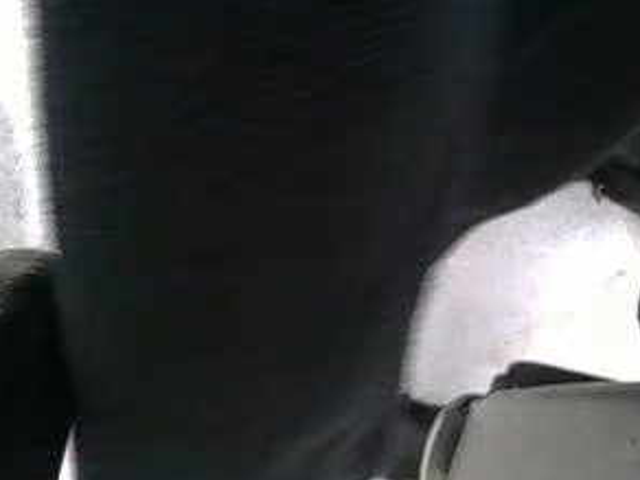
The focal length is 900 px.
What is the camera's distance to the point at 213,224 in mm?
72

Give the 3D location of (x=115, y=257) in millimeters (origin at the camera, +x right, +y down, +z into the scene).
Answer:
(-17, 1, 75)

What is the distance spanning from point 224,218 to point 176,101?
0.011m

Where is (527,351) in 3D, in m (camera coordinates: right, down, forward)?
(0.166, 0.089, 0.714)

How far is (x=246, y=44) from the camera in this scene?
63mm

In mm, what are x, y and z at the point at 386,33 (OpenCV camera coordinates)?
(5, -15, 65)

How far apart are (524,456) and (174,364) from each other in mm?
267

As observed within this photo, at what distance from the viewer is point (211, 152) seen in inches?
2.64

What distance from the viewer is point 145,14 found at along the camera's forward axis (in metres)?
0.061

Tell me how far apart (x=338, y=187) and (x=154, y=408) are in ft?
0.099

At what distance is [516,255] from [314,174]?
0.676 m

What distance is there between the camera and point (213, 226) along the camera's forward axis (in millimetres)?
72

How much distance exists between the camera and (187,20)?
0.062 m

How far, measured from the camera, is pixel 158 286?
0.249 ft

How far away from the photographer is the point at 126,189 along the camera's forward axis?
0.228 feet

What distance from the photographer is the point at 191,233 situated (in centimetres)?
7.2
